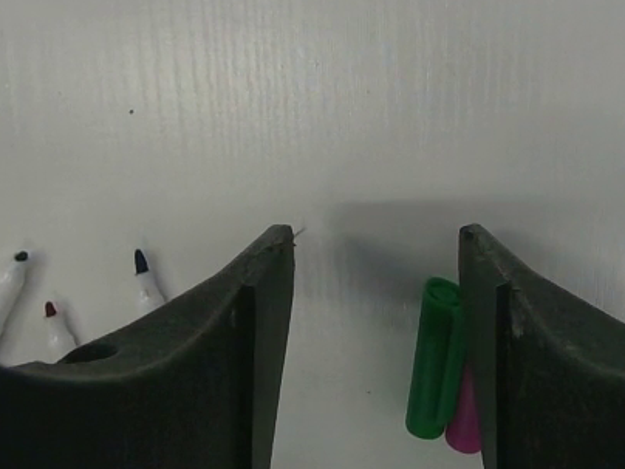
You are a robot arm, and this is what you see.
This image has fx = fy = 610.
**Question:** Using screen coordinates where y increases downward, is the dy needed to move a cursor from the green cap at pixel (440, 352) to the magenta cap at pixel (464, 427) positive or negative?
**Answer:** positive

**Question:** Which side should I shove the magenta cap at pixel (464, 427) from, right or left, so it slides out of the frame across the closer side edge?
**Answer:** left

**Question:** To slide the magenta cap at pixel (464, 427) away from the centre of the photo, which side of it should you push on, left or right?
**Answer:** left

